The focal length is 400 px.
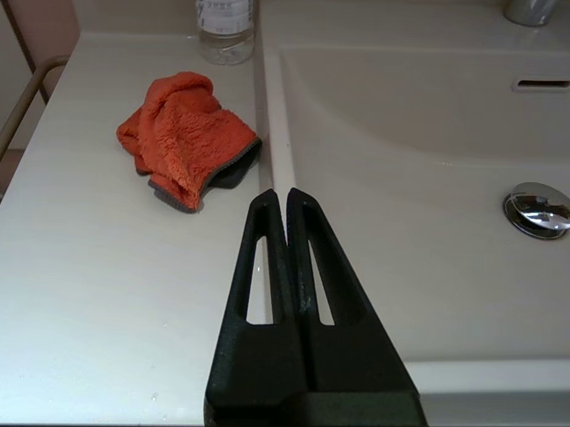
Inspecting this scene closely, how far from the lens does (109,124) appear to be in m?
0.385

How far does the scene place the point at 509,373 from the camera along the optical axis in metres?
0.204

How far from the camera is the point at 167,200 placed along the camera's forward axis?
328 millimetres

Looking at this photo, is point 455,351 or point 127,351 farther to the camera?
point 455,351

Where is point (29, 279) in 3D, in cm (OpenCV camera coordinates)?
(-18.3, 4.8, 26.9)

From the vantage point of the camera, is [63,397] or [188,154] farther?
[188,154]

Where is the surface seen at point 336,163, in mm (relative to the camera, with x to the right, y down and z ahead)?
(55, -56, 455)

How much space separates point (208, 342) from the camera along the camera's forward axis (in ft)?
0.850

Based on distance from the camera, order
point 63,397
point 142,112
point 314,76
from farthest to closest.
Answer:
point 314,76 > point 142,112 > point 63,397

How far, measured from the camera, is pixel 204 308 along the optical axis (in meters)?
0.273

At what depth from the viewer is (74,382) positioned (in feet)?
0.754

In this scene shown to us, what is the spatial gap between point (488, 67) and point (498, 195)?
0.458 ft

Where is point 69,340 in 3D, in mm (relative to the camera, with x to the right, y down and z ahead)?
(-140, 83, 246)

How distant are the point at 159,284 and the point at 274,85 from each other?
7.98 inches

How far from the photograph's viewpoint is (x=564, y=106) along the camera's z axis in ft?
1.520

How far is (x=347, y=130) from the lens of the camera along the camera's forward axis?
1.556ft

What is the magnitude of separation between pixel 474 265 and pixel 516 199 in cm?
11.1

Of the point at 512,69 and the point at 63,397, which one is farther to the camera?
the point at 512,69

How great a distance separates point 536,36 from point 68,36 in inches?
22.32

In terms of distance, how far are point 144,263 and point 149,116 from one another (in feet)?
0.390

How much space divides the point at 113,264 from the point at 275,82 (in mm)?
212

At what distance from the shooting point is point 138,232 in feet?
1.006

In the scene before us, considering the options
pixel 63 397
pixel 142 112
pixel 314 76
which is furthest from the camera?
pixel 314 76
